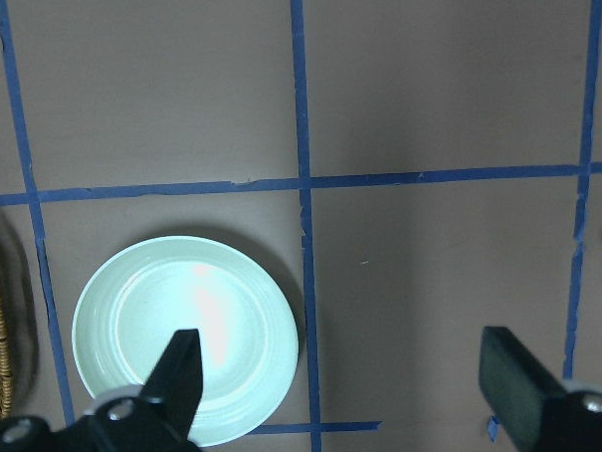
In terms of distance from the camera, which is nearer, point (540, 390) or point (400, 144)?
point (540, 390)

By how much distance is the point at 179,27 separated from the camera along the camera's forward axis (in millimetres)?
379

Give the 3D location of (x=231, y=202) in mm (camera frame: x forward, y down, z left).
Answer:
(406, -20, 61)

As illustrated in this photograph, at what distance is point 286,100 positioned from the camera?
38.8 cm

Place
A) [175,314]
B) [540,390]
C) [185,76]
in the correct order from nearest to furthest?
1. [540,390]
2. [185,76]
3. [175,314]

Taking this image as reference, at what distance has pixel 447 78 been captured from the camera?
0.382 meters

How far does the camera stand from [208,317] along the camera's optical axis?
1.381 ft

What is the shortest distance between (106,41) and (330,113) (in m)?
0.193

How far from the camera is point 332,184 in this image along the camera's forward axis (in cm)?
40.1

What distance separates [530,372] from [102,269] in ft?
1.173

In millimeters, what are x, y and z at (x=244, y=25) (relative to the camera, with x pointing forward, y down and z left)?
(377, -162, 46)

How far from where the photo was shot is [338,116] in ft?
1.279

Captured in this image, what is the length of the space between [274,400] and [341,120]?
253mm

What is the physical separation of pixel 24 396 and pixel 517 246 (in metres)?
0.484

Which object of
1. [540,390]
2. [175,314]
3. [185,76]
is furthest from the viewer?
[175,314]

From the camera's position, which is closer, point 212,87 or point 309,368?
point 212,87

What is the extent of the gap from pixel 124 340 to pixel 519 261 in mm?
363

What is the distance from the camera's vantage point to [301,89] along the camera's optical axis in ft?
1.266

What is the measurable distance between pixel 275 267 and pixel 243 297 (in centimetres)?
3.9

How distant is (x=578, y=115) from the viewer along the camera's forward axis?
1.265 feet

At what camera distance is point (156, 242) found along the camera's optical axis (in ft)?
1.282

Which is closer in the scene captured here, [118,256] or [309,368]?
[118,256]

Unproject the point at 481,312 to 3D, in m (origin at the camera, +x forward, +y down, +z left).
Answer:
(0.420, 0.078, -0.164)
